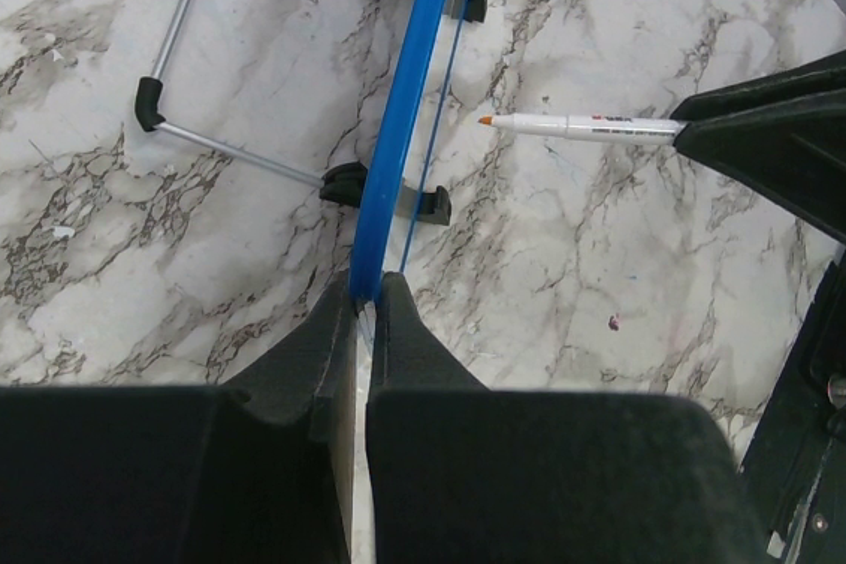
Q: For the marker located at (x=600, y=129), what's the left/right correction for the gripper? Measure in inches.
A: Right: 3.3 inches
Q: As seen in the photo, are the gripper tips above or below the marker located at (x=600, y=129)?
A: Below
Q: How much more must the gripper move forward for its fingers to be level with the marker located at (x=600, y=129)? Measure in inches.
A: About 3.4 inches
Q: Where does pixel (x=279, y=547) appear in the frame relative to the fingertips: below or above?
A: Below
